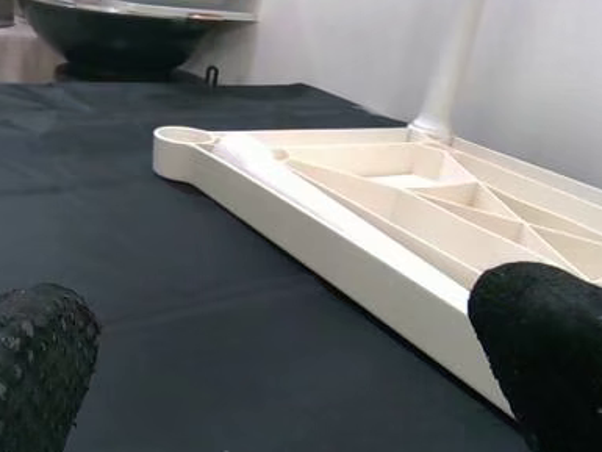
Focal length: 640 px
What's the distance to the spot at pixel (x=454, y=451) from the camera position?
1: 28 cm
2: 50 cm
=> 1: 28 cm
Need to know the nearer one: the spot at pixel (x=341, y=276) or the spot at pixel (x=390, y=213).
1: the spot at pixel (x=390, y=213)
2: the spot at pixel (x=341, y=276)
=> 2: the spot at pixel (x=341, y=276)
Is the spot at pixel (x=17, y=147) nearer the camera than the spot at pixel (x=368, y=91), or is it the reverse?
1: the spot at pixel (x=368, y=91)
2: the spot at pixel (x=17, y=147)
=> 2: the spot at pixel (x=17, y=147)
